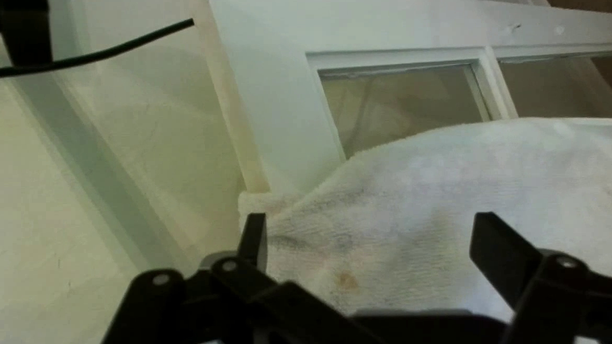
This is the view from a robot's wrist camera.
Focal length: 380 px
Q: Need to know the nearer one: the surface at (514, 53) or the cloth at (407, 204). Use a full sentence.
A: Of the surface at (514, 53) and the cloth at (407, 204), nearest the camera position is the cloth at (407, 204).
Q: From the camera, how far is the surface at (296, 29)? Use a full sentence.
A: The estimated depth of the surface at (296, 29) from the camera is 22.8 centimetres.
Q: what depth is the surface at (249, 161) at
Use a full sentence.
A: Relative to the camera, the surface at (249, 161) sits at a depth of 20.1 centimetres.
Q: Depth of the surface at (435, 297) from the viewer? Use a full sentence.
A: The surface at (435, 297) lies at roughly 17.6 centimetres from the camera.
